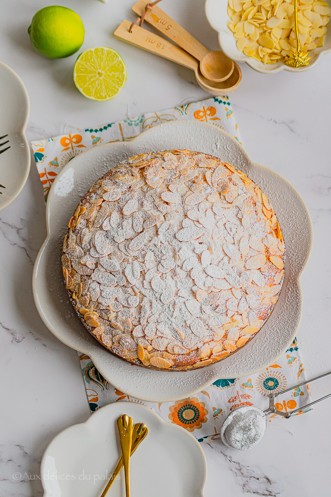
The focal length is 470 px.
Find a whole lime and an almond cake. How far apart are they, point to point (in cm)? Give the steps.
Whole lime: at (56, 32), depth ≈ 47.1 cm
Almond cake: at (173, 260), depth ≈ 41.1 cm
Offset in the image plane ≈ 25.4 cm
Depth offset = 47.1 - 41.1 = 6.0 cm
Total distance = √(offset in the image plane² + depth offset²) = √(25.4² + 6.0²) = 26.1 cm
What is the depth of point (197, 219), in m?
0.415
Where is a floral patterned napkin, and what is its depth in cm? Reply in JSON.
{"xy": [220, 391], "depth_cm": 48.8}
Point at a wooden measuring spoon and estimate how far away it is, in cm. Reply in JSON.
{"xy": [176, 57], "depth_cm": 50.6}
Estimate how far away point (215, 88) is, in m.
0.505
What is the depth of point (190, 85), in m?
0.515
